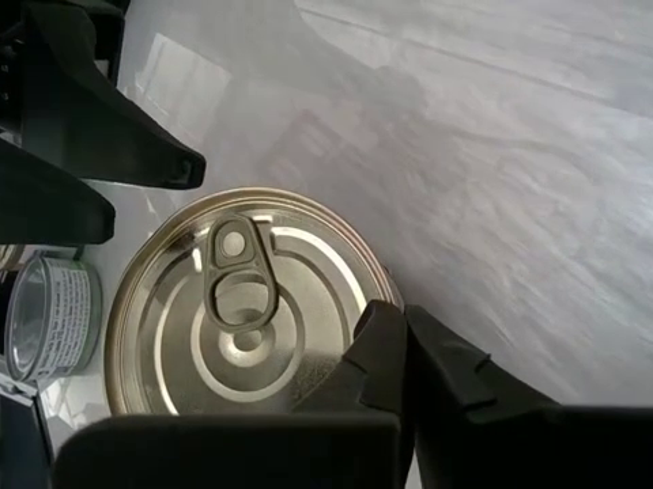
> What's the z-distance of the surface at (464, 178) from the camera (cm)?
about 13.9 cm
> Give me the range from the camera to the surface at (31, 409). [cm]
about 38.2 cm
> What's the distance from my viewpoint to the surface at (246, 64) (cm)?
about 23.5 cm
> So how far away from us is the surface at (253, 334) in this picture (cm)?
about 12.9 cm
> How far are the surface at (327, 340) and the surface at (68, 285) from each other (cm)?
about 25.4 cm
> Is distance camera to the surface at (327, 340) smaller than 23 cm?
yes
